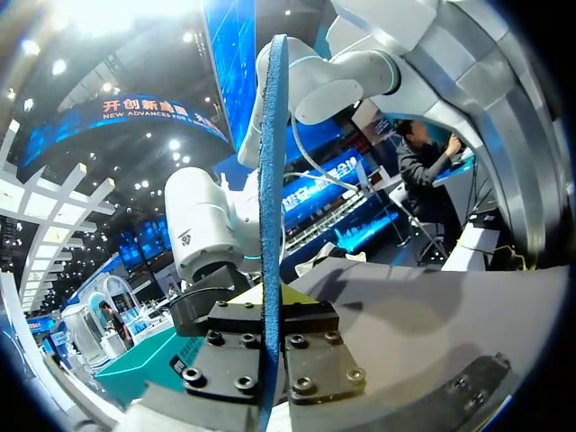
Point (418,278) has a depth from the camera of 12 inches.
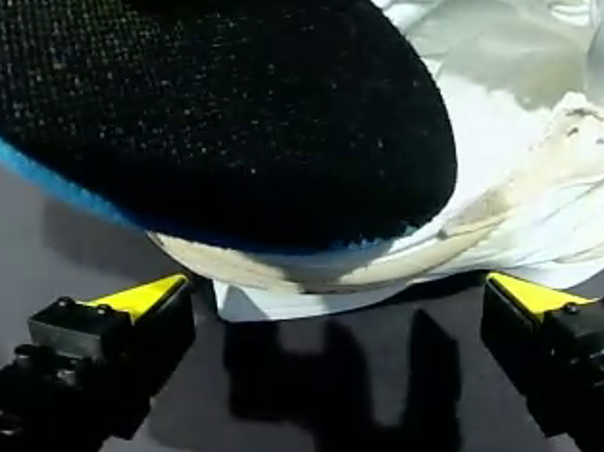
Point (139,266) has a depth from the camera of 8 inches.
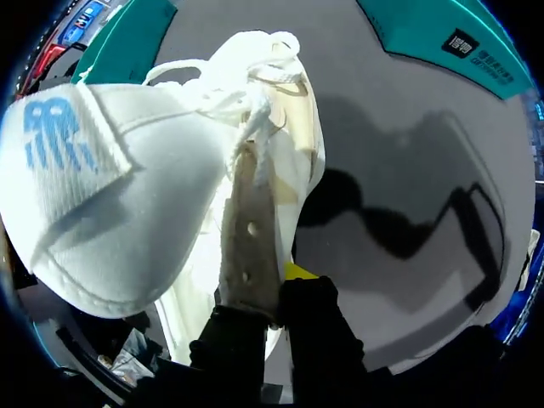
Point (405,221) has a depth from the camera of 7 inches.
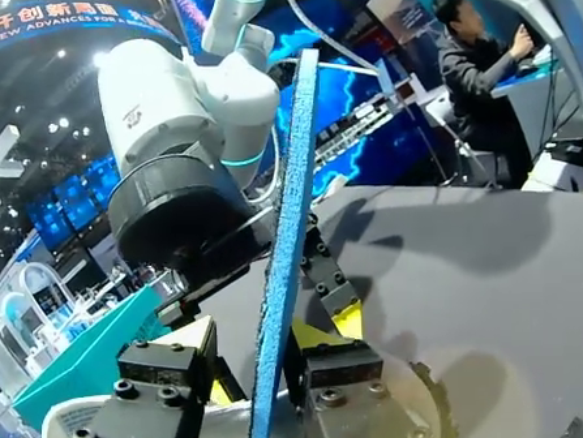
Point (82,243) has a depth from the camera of 192 inches.
